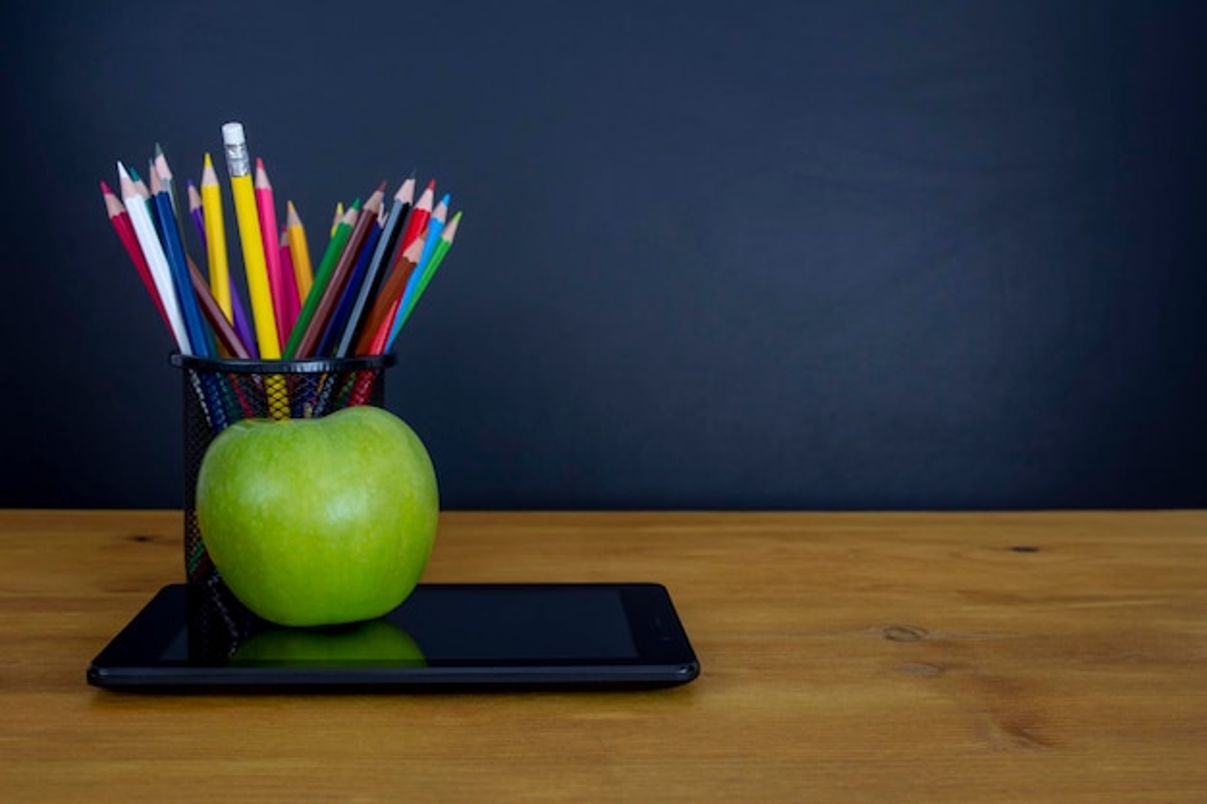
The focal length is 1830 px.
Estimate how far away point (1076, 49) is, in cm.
91.4
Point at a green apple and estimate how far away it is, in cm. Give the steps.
Location: (319, 513)
Endpoints: (197, 517), (438, 511)
Size in pixels = sqrt((438 - 197)^2 + (517 - 511)^2) = 241 px
Real size ≈ 8.4 cm
Depth = focal length * real size / size in pixels = 1830 * 8.4 / 241 = 63.8 cm
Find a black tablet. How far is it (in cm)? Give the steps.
Location: (405, 643)
Endpoints: (93, 660), (683, 637)
Size in pixels = sqrt((683 - 93)^2 + (660 - 637)^2) = 590 px
Real size ≈ 20.7 cm
Depth = focal length * real size / size in pixels = 1830 * 20.7 / 590 = 64.2 cm
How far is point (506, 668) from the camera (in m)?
0.617
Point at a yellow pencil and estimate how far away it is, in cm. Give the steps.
Location: (251, 240)
Endpoints: (232, 124), (270, 359)
Size in pixels = sqrt((270 - 232)^2 + (359 - 124)^2) = 238 px
Real size ≈ 9.1 cm
Depth = focal length * real size / size in pixels = 1830 * 9.1 / 238 = 70.0 cm
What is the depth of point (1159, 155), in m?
0.923
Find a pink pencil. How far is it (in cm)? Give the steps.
Location: (270, 247)
Endpoints: (259, 159), (282, 332)
Size in pixels = sqrt((282 - 259)^2 + (332 - 159)^2) = 175 px
Real size ≈ 6.8 cm
Depth = focal length * real size / size in pixels = 1830 * 6.8 / 175 = 71.1 cm
